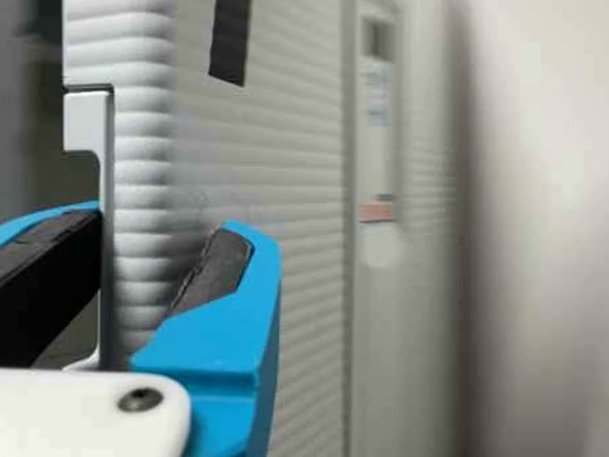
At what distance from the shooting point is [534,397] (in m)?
0.410

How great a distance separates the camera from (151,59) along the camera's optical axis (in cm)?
11.9

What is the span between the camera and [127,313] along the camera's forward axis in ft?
0.403

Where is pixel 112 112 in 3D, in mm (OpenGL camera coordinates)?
(-39, 23, -123)

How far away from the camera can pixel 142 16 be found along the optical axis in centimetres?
11.8

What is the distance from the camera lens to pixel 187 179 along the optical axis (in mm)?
128

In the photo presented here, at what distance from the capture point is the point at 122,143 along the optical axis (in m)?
0.121

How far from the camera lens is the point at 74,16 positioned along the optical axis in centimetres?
12.4

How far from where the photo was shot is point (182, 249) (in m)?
0.126

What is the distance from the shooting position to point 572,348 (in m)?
0.401

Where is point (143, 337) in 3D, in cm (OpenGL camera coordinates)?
(-3.2, -2.2, -12.3)

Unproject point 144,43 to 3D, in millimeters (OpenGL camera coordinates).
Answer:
(-32, 37, -119)
